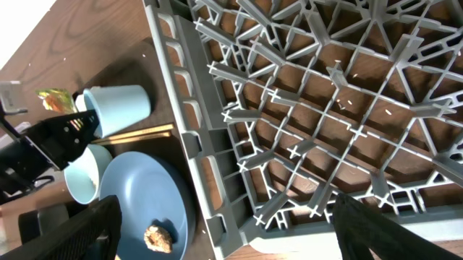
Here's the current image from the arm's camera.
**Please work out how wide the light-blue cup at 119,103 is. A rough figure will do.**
Something like 8 cm.

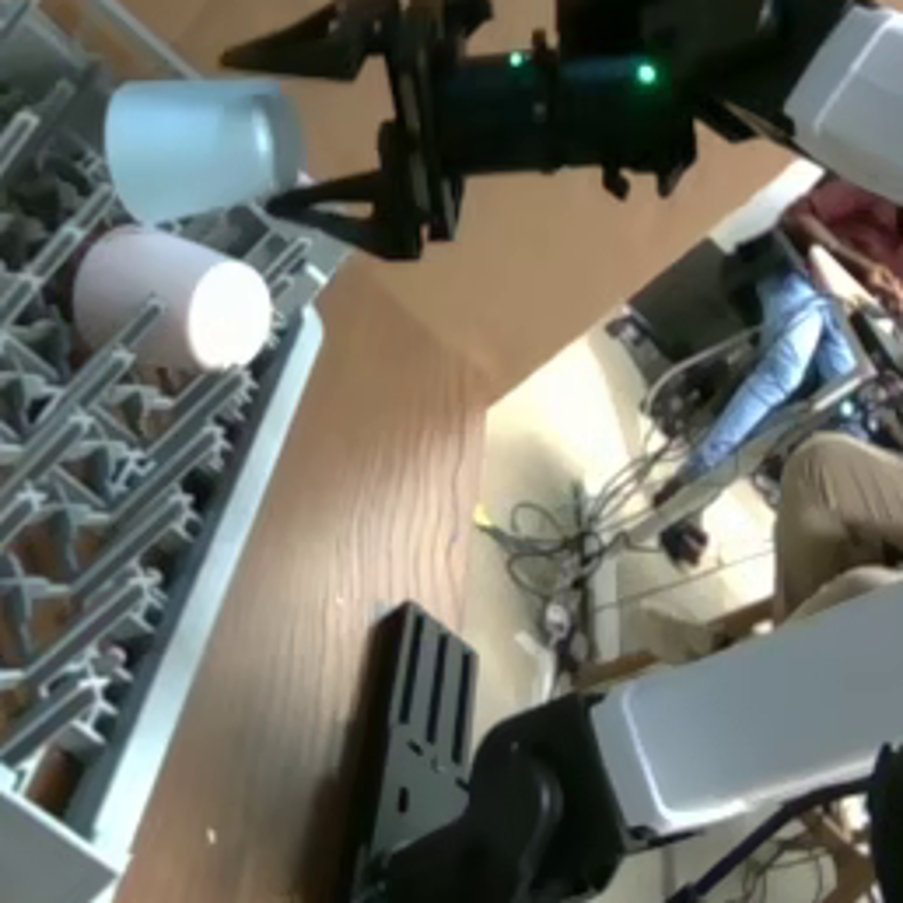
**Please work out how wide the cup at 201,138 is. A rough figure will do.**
Something like 6 cm.

